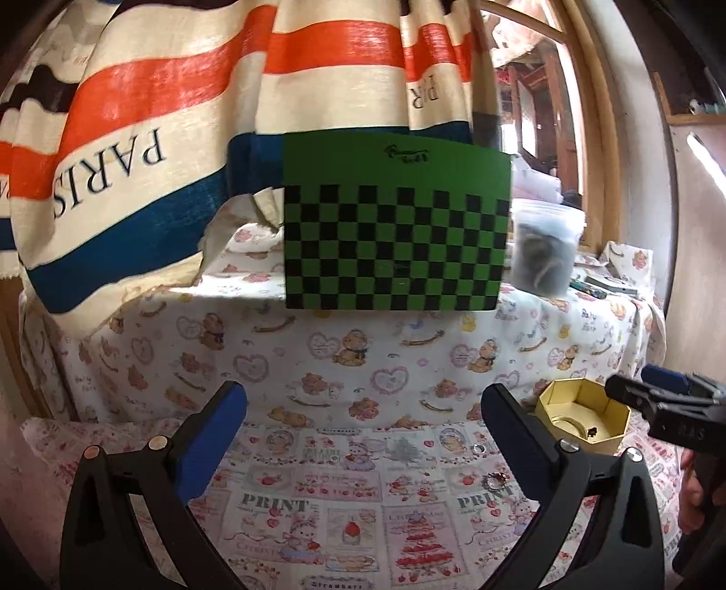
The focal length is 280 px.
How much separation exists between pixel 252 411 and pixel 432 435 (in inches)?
7.42

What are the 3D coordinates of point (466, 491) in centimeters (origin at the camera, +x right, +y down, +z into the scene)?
(9.1, 16.2, 18.9)

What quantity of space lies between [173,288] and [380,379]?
0.735 ft

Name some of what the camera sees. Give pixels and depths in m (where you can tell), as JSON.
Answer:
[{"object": "striped cloth", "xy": [136, 136]}, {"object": "box", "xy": [567, 393], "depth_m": 0.277}]

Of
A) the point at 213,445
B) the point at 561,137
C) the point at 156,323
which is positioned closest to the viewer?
the point at 213,445

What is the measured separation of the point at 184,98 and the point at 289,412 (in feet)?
1.08

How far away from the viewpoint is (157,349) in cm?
23.1

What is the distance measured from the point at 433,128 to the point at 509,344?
0.880ft

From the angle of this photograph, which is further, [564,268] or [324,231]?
[564,268]

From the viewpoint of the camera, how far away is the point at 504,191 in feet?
0.60

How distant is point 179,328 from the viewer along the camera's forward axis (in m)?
0.23

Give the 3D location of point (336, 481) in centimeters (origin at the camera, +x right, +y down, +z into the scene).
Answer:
(-2.1, 15.0, 20.1)

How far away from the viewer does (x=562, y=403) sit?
0.923 ft

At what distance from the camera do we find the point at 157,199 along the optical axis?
7.23 inches

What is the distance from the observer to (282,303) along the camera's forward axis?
0.23m

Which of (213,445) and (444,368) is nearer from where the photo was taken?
(213,445)

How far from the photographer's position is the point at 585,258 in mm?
353

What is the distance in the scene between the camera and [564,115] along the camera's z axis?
0.57m
